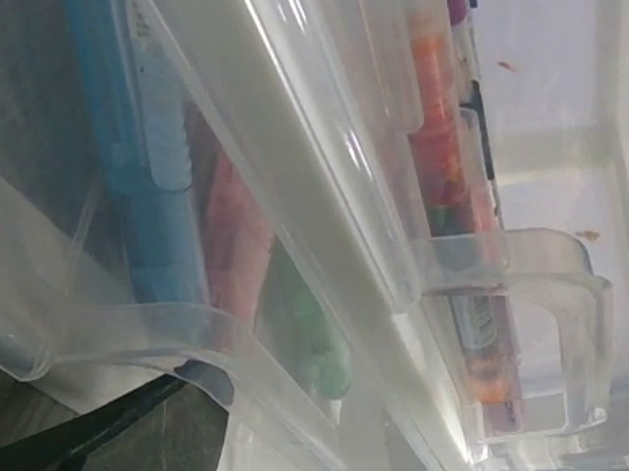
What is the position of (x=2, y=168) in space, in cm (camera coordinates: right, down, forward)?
(-5.3, -1.1, 13.5)

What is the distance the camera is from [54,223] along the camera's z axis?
0.467ft

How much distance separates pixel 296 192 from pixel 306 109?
0.01m

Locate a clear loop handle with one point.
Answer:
(564, 322)

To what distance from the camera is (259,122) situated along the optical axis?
85mm

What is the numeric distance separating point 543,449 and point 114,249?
12.5 cm

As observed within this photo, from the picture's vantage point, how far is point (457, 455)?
166 millimetres

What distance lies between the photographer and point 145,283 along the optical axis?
14.4 cm

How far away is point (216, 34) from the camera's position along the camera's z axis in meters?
0.08

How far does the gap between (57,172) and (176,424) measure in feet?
0.17

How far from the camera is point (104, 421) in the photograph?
0.346 feet

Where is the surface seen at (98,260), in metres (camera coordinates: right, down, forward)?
(-0.041, 0.005, 0.147)

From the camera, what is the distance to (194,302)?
144mm

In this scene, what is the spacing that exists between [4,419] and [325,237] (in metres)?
0.07

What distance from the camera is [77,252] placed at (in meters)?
0.15
